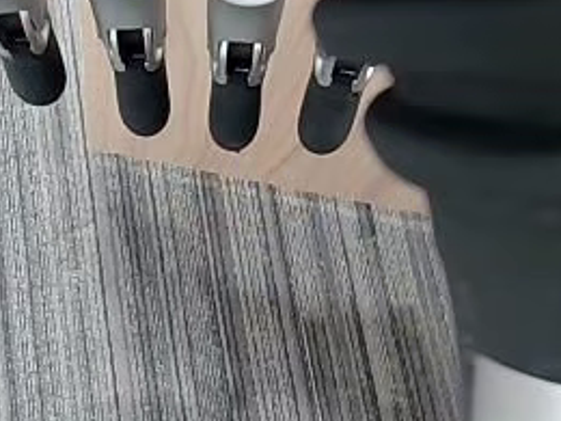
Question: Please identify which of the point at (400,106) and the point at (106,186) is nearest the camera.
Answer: the point at (400,106)

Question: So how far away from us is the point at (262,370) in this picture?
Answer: 64.8 cm

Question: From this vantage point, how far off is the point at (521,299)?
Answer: 6.6 cm

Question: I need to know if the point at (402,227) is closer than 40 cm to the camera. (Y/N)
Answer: N

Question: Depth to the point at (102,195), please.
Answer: 66.9 cm

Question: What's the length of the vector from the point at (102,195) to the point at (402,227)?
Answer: 31.5 cm

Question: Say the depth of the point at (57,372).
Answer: 59.7 cm

